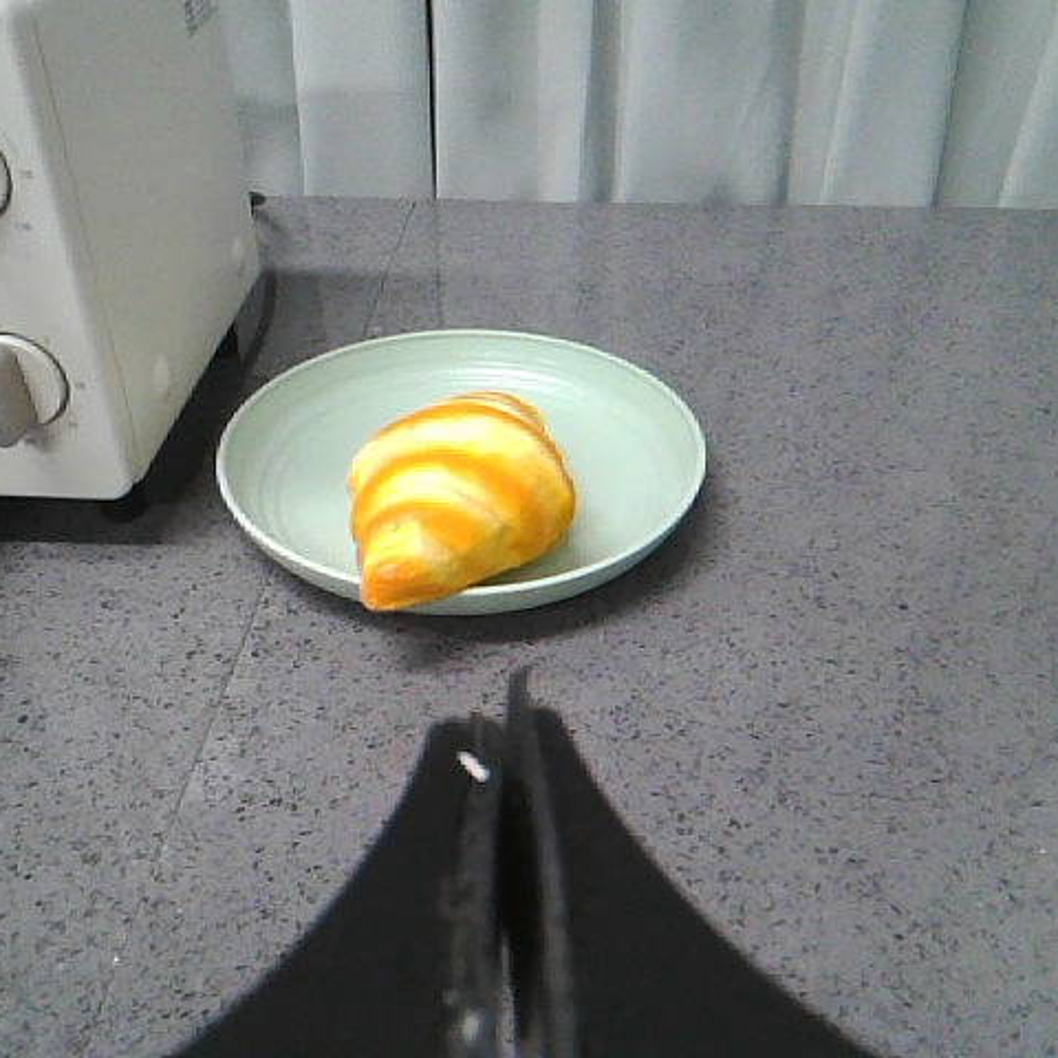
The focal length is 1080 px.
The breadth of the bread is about eight centimetres.
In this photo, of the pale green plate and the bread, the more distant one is the pale green plate.
